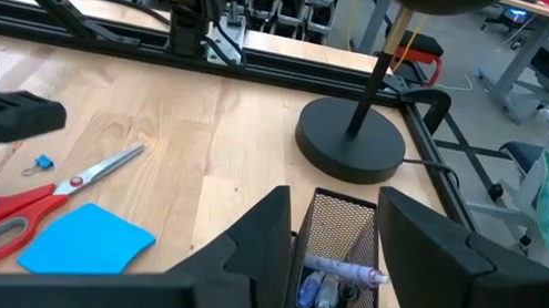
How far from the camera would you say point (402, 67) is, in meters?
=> 2.224
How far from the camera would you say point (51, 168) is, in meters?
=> 0.373
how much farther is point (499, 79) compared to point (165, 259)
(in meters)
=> 2.346
